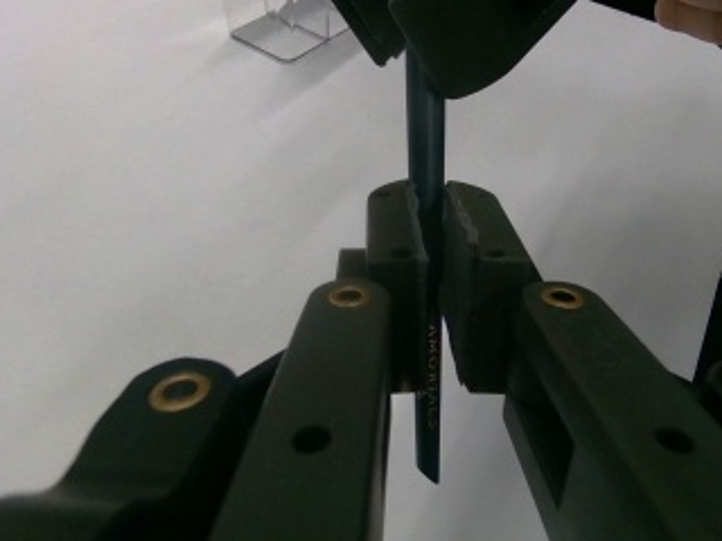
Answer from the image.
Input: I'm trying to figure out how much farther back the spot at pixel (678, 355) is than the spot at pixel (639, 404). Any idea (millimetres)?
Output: About 157 mm
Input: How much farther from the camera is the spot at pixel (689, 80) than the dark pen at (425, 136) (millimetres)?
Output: About 259 mm
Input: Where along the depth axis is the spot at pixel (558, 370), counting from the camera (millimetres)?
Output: About 65 mm
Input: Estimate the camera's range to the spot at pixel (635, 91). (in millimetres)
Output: About 345 mm
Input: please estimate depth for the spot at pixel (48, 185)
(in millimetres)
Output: About 261 mm
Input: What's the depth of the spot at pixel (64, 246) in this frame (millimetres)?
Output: About 237 mm
